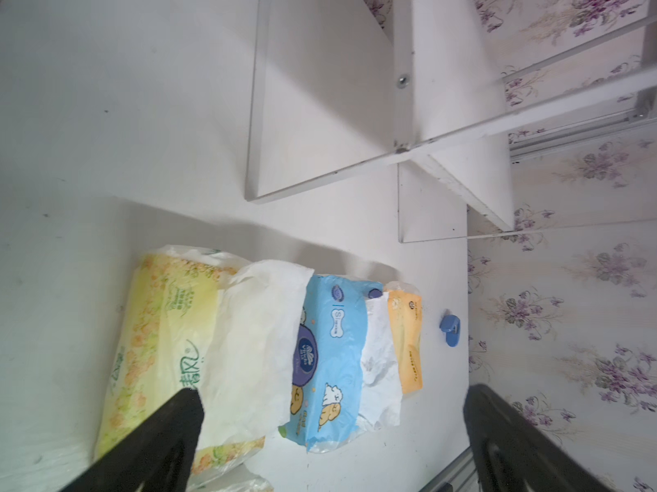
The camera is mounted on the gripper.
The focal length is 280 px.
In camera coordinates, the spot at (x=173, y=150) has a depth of 0.209 m.
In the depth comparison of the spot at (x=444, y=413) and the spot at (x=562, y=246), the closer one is the spot at (x=444, y=413).
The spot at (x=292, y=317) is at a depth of 0.228 m.
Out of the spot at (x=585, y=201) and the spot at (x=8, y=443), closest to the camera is the spot at (x=8, y=443).
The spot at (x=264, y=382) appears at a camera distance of 0.206 m.
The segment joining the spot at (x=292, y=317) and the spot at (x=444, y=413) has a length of 0.491 m.
